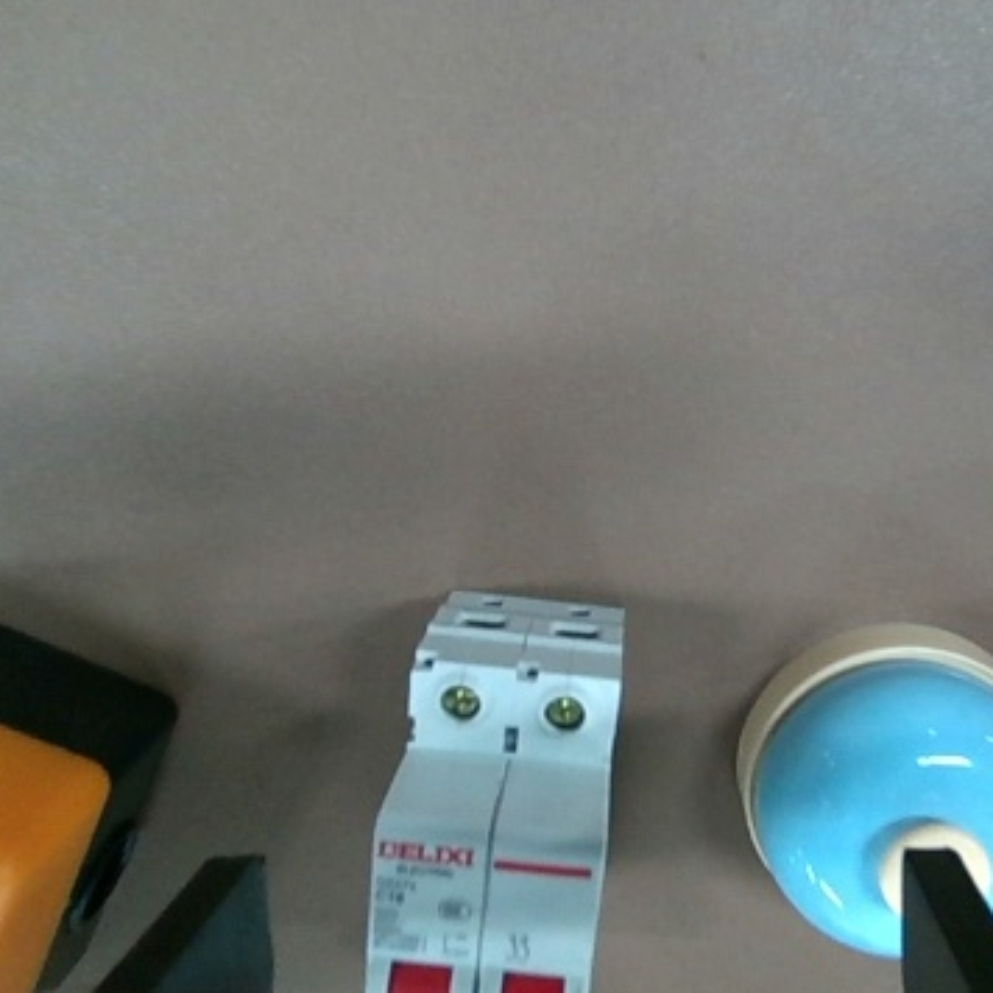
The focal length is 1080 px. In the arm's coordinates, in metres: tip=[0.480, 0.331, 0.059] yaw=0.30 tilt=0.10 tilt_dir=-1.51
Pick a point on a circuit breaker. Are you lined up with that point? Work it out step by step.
Circuit breaker: at (489, 877)
Going straight down, the gripper lands at: (586, 861)
Error right in the picture ≈ -0.014 m
Error up in the picture ≈ -0.002 m
Picture right, in the arm's axes = (cos(yaw), sin(yaw)) = (cos(0.30), sin(0.30)) = (0.955, 0.296)
Picture up, in the arm's axes = (-sin(yaw), cos(yaw)) = (-0.296, 0.955)
Move = error right × picture right + error up × picture up = -0.014 × (0.955, 0.296) + (-0.002) × (-0.296, 0.955) = (-0.013, -0.006) m
Target = tip + move = (0.480, 0.331) + (-0.013, -0.006) = (0.467, 0.325) m
Distance to move = √((-0.013)² + (-0.006)²) = 0.014 m
Lined up (within 0.02 m)? 0.014 < 0.02, so yes
